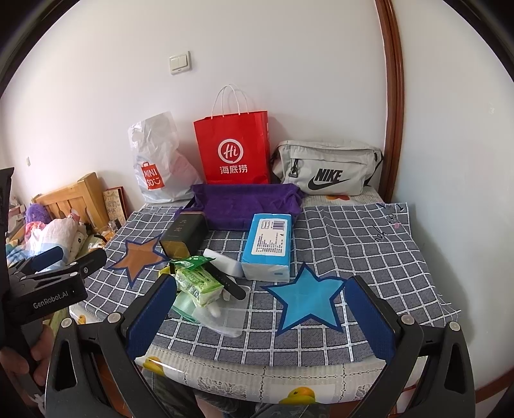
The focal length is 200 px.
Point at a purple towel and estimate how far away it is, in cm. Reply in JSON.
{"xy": [229, 206], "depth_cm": 61.7}
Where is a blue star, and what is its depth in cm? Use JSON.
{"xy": [309, 296], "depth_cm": 33.7}
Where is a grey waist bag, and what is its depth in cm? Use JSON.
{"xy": [318, 167], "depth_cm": 60.1}
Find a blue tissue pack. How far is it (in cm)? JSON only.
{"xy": [266, 254], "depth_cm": 36.7}
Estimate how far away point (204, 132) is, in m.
0.589
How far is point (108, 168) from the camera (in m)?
0.806
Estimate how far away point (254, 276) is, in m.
0.376
